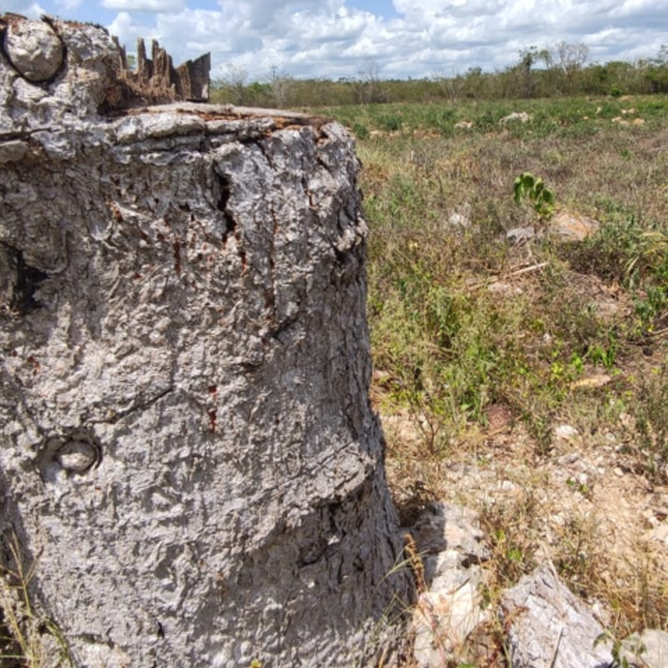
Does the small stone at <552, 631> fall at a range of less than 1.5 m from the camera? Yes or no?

Yes

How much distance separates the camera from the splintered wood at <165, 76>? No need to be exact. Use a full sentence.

Along the camera's viewing axis, the splintered wood at <165, 76> is 1.06 m out.

